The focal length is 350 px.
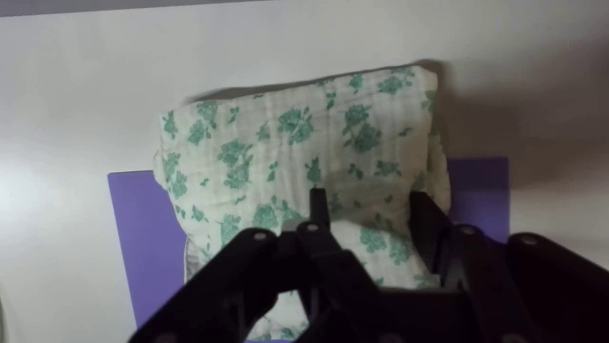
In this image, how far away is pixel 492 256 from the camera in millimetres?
103

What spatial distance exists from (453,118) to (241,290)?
153 millimetres

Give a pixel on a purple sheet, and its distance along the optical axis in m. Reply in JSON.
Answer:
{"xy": [143, 248], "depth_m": 0.256}

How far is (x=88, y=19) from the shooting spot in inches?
9.06

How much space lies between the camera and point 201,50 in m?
0.218

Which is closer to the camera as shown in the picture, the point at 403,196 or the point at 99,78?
the point at 403,196

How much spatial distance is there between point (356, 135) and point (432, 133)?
0.131 feet

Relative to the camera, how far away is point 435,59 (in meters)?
0.191

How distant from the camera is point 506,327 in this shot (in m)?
0.073

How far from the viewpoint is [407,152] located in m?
0.167

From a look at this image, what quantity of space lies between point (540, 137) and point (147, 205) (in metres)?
0.250

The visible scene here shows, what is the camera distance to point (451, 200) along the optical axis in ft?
0.661

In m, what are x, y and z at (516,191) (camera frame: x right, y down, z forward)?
(0.117, 0.010, 0.195)

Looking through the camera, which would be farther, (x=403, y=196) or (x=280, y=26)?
(x=280, y=26)

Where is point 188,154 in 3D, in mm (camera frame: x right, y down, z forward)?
(-66, -10, 194)

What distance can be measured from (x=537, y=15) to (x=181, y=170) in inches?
8.02

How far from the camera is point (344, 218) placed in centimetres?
17.0

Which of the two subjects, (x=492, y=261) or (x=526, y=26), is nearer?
(x=492, y=261)
